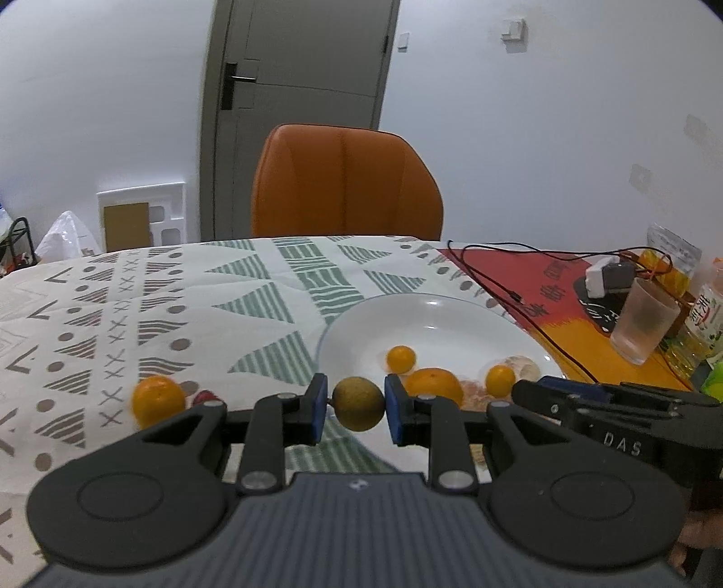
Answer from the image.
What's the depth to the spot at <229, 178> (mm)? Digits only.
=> 1479
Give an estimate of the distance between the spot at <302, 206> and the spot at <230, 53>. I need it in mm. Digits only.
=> 1135
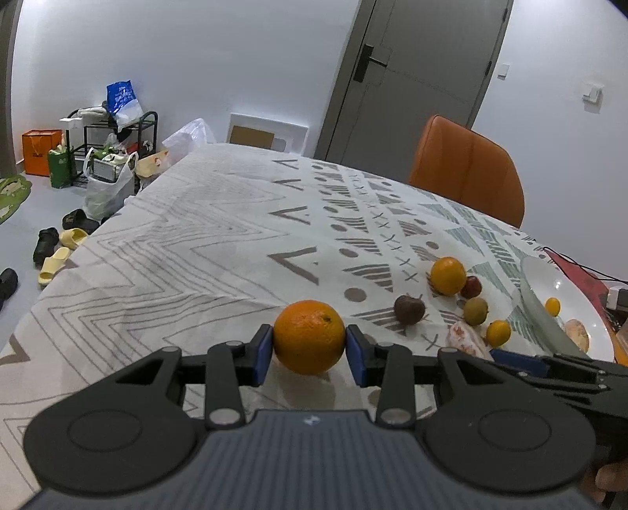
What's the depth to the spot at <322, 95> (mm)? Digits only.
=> 1461
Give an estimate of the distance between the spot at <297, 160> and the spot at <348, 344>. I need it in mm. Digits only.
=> 399
